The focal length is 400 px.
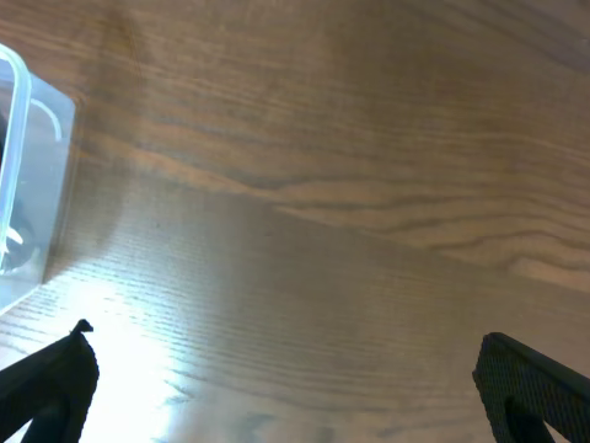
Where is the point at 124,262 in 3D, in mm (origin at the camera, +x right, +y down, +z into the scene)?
(-144, 35, 332)

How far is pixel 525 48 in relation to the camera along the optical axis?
13.92 inches

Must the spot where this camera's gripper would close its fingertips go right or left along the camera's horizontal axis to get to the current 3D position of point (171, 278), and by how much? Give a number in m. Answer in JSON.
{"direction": "left", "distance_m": 0.102}

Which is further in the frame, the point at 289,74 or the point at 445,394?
the point at 445,394

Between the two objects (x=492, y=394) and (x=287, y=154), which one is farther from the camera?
(x=287, y=154)

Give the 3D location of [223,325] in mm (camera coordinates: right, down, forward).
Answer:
(-63, 90, 346)

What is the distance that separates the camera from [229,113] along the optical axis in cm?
33.0

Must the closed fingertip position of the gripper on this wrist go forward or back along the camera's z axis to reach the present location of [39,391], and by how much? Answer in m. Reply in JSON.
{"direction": "back", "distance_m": 0.021}

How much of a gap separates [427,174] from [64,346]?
0.325 meters

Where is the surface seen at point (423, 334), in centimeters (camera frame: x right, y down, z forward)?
(11.7, 10.3, 36.7)

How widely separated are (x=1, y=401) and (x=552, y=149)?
42.3cm

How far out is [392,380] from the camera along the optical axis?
1.206 feet

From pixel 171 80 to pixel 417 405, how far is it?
361 millimetres

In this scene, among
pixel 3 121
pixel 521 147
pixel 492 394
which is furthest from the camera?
pixel 521 147

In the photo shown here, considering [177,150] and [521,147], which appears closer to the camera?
[177,150]

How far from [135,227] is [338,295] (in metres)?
0.184

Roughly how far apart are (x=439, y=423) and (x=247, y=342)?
19.7cm

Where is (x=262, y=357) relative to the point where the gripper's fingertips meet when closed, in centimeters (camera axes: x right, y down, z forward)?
(-2.6, 8.6, 25.7)

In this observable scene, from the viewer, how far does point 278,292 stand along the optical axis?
34.9cm

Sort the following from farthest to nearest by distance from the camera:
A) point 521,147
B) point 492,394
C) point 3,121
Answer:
point 521,147 > point 3,121 > point 492,394

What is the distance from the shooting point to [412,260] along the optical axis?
35.9 centimetres

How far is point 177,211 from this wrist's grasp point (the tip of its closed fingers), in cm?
26.0

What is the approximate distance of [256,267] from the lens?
1.130 ft

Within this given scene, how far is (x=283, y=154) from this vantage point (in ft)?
1.110

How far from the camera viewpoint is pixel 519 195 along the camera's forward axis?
365 millimetres

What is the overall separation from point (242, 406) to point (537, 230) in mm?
312

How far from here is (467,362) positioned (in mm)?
374
